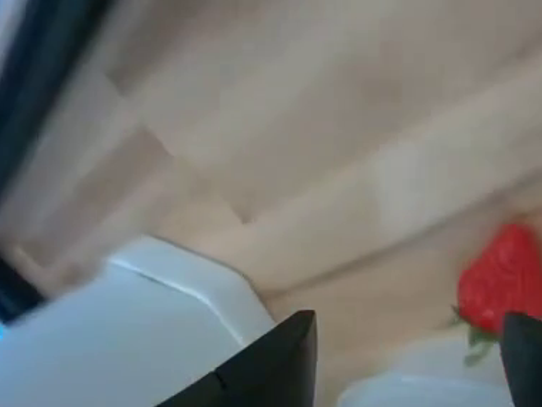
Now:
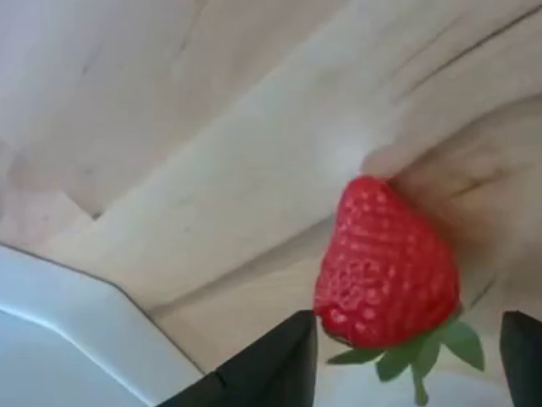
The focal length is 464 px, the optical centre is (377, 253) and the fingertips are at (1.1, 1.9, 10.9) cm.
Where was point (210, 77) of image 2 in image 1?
[363, 133]
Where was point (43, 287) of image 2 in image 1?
[193, 271]
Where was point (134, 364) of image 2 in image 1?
[248, 329]
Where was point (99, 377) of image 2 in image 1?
[225, 338]
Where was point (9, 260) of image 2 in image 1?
[166, 250]
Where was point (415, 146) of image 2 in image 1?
[497, 188]
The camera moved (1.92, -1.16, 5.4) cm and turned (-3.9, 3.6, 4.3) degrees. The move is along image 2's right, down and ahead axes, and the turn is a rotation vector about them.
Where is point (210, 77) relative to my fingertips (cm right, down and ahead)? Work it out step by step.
Same point in image 1: (363, 133)
Lens distortion: small
Corrected for the turn = (363, 133) rotated by (3.9, -3.6, -4.3) degrees = (323, 101)
Disparity in x = 323 - 210 = 113 px
Pixels from centre = 323 - 377 = -54 px
Depth = (focal length · move right - pixels from centre · move ahead) / disparity = (464 · 1.92 - (-54) · 5.4) / 113 = (890.88 - (-291.6)) / 113 = 1182.48 / 113 = 10.5 cm
Right of the camera = (x - centre x) · depth / focal length = (210 - 377) · 10.5 / 464 = -3.8 cm
Down from the camera = (y - centre y) · depth / focal length = (77 - 253) · 10.5 / 464 = -4.0 cm
From the fingertips = (right, down, depth) - fingertips = (-3.8, -4.0, 10.5) - (1.1, 1.9, 10.9) = (-4.9, -5.9, -0.4) cm
Between the fingers? no
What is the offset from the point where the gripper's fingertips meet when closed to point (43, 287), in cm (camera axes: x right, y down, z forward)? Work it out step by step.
Same point in image 1: (193, 271)
Lens distortion: small
Corrected for the turn = (193, 271) rotated by (3.9, -3.6, -4.3) degrees = (159, 255)
Disparity in x = 159 - 43 = 116 px
Pixels from centre = 159 - 377 = -218 px
Depth = (focal length · move right - pixels from centre · move ahead) / disparity = (464 · 1.92 - (-218) · 5.4) / 116 = (890.88 - (-1177.2)) / 116 = 2068.08 / 116 = 17.8 cm
Right of the camera ≈ -13.0 cm
Down from the camera ≈ 1.3 cm
From the fingertips = (right, down, depth) - fingertips = (-13.0, 1.3, 17.8) - (1.1, 1.9, 10.9) = (-14.1, -0.6, 6.9) cm
Between the fingers? no
